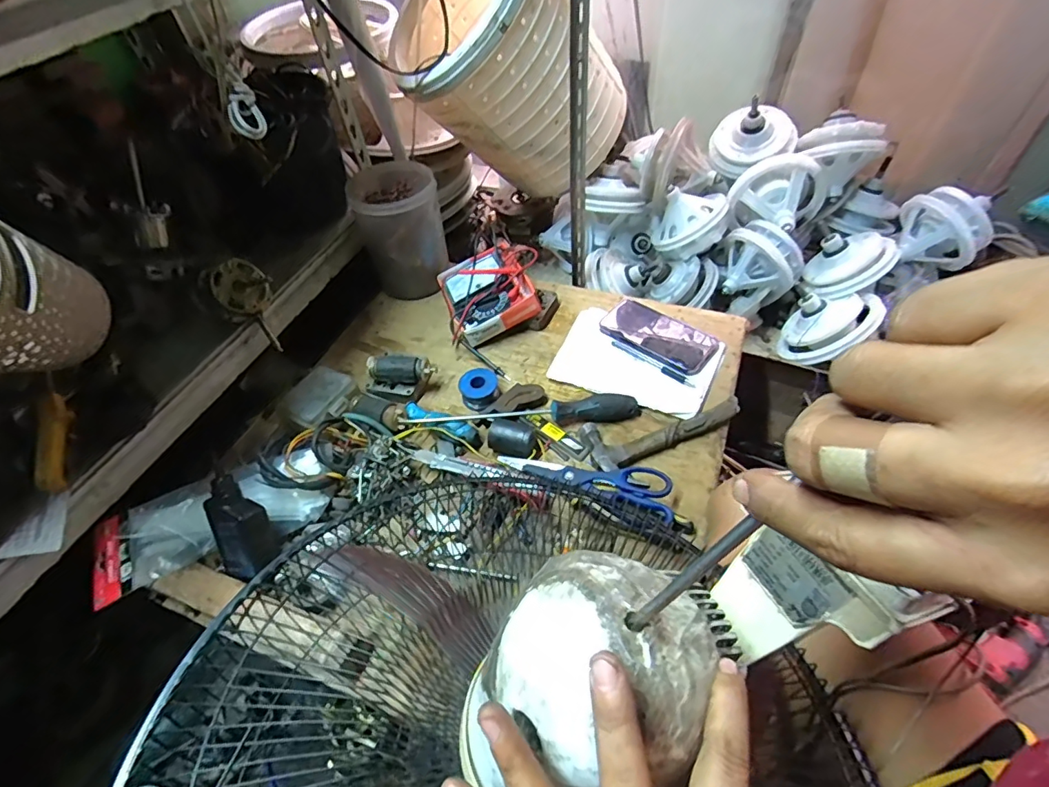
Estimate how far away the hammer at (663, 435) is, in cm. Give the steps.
Edges: (578, 437), (739, 406)
True size across the line of sight ≈ 21.3 cm
Size in the image = √((739 - 578)² + (437 - 406)²) = 164 px
Focal length ≈ 500 px
Depth = focal length · true size / size in the image = 500 · 21.3 / 164 = 64.9 cm
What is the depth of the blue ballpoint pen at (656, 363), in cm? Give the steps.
Edges: (612, 340), (692, 384)
True size across the line of sight ≈ 13.1 cm
Size in the image = √((692 - 612)² + (384 - 340)²) = 91 px
Depth = focal length · true size / size in the image = 500 · 13.1 / 91 = 72.0 cm
